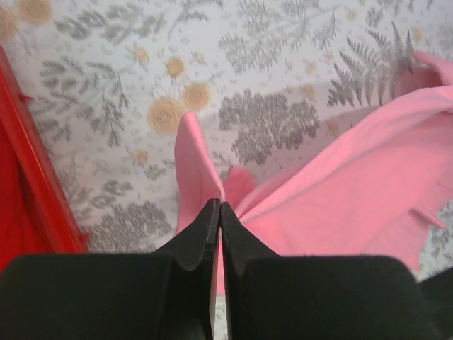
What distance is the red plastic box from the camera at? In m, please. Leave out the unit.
0.221
